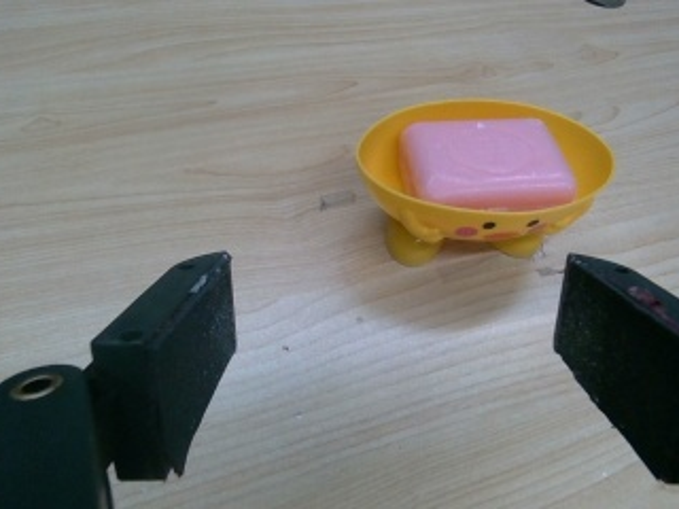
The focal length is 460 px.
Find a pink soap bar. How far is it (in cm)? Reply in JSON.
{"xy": [478, 164], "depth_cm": 21.3}
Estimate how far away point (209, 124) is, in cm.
28.9
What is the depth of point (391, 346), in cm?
21.9
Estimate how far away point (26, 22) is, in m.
0.327
